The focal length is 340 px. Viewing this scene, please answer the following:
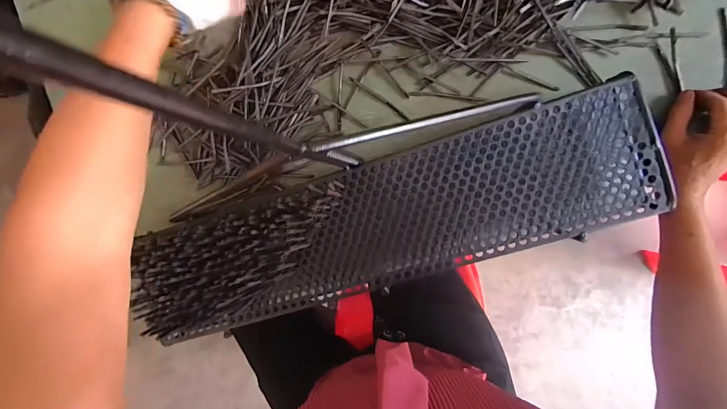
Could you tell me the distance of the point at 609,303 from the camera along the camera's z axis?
3.536 ft

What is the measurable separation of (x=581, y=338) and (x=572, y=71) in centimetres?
98.1

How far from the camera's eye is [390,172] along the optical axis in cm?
37.8

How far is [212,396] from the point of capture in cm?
125.7

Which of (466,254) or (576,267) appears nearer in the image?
(466,254)

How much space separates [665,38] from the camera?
0.39 meters

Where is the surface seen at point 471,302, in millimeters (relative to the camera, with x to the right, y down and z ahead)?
(161, 148, 506)

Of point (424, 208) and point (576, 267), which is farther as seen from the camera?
point (576, 267)

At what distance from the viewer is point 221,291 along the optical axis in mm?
375

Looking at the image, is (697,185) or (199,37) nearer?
(697,185)

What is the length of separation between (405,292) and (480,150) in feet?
0.84

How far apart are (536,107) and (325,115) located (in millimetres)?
256

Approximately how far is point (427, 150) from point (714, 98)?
0.32 meters

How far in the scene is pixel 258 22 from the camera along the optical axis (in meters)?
0.45

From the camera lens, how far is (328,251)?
0.40m

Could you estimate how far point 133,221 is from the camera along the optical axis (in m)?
0.27

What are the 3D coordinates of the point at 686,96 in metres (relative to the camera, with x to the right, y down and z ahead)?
(0.369, -0.123, 0.386)

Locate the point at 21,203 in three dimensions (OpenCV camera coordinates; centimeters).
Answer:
(-22.1, -0.1, 21.8)

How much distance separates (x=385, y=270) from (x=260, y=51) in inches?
13.05

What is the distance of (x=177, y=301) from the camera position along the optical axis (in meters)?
0.38

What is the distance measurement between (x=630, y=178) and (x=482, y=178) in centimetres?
14.5

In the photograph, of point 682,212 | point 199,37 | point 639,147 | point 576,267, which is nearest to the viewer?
point 639,147

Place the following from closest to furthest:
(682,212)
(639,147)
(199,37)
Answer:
(639,147) → (682,212) → (199,37)
